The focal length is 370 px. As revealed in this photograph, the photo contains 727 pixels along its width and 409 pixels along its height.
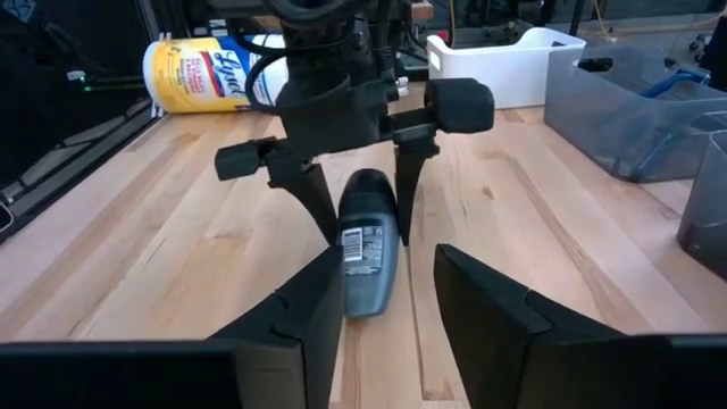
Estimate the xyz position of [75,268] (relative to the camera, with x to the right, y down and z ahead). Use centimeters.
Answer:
(-23.2, 5.4, 29.6)

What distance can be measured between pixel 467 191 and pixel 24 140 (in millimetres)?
3025

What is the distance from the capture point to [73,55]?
2.190 ft

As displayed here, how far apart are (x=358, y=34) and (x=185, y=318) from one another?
216 millimetres

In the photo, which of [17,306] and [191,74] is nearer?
[17,306]

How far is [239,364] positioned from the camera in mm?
34

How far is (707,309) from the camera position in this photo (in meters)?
0.23

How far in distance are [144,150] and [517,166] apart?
0.46 m

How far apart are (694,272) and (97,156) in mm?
620

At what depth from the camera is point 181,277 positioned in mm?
281

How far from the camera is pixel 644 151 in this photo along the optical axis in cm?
33.0

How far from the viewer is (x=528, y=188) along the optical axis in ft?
1.17

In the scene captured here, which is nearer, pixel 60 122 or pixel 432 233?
pixel 432 233

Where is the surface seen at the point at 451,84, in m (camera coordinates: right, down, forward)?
(0.057, -0.074, 0.234)

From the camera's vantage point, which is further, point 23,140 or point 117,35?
point 23,140

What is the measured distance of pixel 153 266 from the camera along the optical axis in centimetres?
29.4

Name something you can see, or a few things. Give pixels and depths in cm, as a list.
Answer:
- tube (366, 243): 24.1 cm

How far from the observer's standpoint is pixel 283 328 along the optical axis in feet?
0.20
